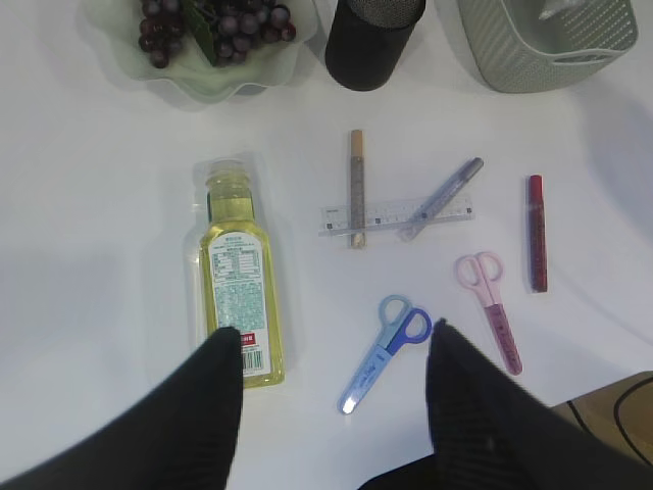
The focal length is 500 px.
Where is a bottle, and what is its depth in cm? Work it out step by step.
Position in the image: (238, 275)
Edge pixels: (224, 162), (249, 387)
Apparent span = √((249 - 224)² + (387 - 162)²) = 226 px
Actual span ≈ 19.8 cm
Depth = focal length · actual span / apparent span = 500 · 19.8 / 226 = 43.8 cm
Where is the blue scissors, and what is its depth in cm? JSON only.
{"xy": [388, 343], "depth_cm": 47.4}
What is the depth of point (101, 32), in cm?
47.5
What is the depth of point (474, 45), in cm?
58.1
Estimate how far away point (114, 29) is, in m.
0.489
